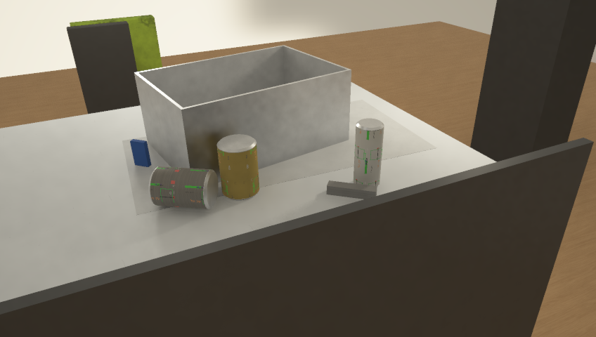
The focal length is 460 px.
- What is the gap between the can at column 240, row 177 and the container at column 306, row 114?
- 0.8 inches.
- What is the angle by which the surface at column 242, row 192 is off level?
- 90°.
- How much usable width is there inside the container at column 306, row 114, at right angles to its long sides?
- 10.6 inches.
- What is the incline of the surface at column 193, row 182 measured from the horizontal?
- 40°.
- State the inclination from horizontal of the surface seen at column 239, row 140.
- 0°.
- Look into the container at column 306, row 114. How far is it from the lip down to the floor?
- 6.6 inches.
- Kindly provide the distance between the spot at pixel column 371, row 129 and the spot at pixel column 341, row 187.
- 4.9 inches.
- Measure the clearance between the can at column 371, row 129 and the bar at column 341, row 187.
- 0.4 inches.
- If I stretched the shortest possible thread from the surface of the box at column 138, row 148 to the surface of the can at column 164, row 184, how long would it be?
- 5.0 inches.
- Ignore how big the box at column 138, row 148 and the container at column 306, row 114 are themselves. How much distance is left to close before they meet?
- 1.3 inches.
